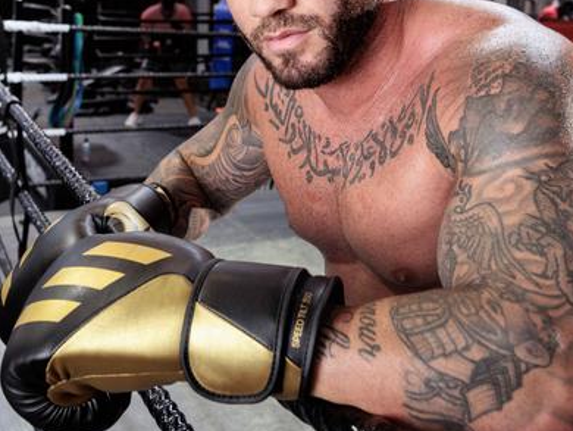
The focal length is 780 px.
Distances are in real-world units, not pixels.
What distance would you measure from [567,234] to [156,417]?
438mm

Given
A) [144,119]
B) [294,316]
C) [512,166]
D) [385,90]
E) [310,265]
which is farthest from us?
[144,119]

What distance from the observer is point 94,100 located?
6163 mm

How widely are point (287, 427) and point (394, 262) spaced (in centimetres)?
117

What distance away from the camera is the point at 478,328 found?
2.32ft

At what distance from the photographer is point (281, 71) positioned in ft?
3.28

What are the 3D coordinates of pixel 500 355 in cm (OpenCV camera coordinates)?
(18, 12, 69)

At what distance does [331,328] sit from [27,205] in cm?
95

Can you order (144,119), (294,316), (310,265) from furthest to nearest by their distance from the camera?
(144,119), (310,265), (294,316)

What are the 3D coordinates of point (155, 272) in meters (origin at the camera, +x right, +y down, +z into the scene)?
(-0.12, 0.05, 0.71)

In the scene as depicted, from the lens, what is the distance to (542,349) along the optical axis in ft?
2.30

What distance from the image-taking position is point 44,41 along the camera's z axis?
11.3 m

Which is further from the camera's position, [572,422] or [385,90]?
[385,90]

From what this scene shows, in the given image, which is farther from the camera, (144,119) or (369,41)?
(144,119)

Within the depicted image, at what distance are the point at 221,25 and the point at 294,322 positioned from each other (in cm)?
932

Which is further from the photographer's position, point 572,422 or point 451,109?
point 451,109

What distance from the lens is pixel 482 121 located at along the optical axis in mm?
844

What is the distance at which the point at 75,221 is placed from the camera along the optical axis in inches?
37.5

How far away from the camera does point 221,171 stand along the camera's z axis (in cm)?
145

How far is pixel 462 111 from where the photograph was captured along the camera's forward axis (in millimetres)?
884

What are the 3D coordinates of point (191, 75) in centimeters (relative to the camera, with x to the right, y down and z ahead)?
(-52, -77, 422)

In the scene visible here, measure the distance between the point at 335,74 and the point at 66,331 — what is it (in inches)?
19.9

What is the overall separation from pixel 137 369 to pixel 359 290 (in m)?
0.56
